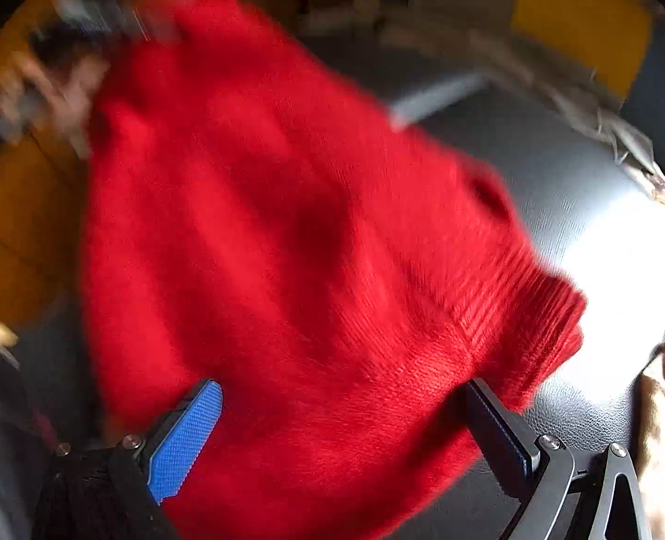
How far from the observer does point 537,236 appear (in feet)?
0.572

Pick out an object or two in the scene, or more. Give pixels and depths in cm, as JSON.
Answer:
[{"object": "sweater", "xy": [284, 229], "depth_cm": 14.6}]

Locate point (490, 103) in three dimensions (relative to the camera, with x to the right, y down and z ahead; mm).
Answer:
(187, -206, 268)

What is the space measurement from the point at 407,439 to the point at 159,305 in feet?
0.450

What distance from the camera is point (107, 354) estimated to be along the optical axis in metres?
0.112

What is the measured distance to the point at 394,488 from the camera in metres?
0.101

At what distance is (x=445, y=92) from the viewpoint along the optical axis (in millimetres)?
281

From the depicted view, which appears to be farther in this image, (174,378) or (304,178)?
(304,178)

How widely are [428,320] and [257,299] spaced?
0.257 feet

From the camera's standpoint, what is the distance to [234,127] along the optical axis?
6.62 inches

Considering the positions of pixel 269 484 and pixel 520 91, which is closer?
pixel 269 484

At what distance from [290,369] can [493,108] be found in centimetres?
34.6

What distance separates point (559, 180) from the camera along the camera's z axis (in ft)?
0.657

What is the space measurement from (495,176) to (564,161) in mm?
113

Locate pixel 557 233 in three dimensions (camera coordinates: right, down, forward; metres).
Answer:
(0.175, -0.033, 0.174)

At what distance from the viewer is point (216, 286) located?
13.0cm

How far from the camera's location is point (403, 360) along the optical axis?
0.383 ft

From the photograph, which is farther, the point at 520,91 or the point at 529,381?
the point at 520,91
